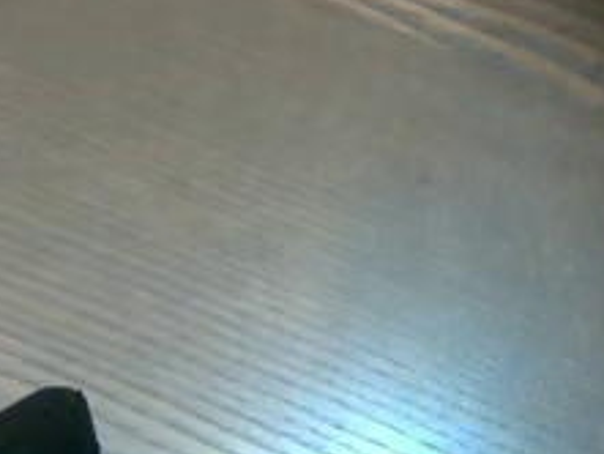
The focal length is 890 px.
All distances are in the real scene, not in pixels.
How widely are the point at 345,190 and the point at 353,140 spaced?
0.76 inches

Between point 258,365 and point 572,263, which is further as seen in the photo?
point 258,365

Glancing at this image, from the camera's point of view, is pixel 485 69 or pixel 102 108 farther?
pixel 102 108

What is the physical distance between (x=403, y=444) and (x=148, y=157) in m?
0.148

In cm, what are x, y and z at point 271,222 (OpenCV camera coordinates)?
(-1.0, -0.2, 35.3)

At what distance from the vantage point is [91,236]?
36.8cm

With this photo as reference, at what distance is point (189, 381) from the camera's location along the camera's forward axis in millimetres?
361

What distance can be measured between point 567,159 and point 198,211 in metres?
0.144

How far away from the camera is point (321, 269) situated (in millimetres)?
350

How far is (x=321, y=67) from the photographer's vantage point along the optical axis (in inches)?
13.74

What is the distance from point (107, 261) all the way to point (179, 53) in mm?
85

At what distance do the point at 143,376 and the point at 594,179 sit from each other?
189mm

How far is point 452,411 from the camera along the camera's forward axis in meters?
0.340

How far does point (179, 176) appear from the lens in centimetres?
36.1

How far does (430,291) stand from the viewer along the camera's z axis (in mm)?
341

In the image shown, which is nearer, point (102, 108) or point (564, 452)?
point (564, 452)

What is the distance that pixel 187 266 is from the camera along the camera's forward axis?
0.360 m

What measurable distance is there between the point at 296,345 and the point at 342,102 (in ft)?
0.312

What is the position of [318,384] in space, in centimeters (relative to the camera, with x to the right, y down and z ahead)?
(0.8, 5.9, 35.0)

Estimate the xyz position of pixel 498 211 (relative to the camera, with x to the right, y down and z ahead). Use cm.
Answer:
(7.5, -0.6, 33.5)

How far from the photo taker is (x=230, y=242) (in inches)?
14.05
